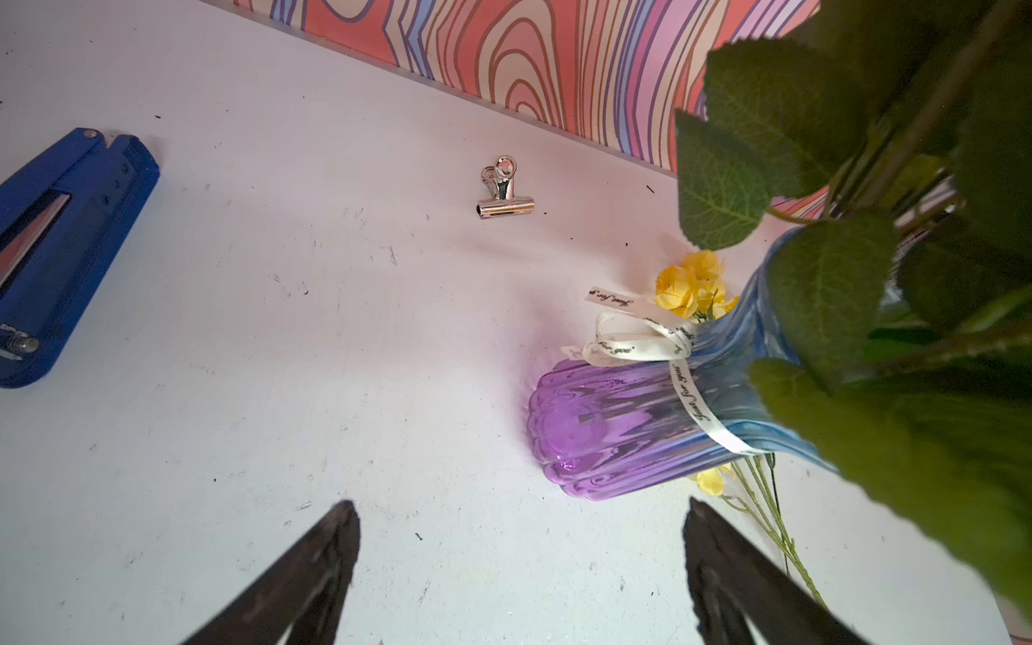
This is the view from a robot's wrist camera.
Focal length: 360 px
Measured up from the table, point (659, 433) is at 12.9 centimeters.
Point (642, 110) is 4.5 centimeters above the table.
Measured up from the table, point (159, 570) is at 0.0 centimeters.
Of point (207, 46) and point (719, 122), point (719, 122) is higher.
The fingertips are 19.0 centimeters off the table.
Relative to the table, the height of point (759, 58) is 25.8 centimeters.
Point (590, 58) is 7.2 centimeters above the table.
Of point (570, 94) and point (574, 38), point (574, 38) is higher.
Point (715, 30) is 15.0 centimeters above the table.
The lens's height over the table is 28.9 centimeters.
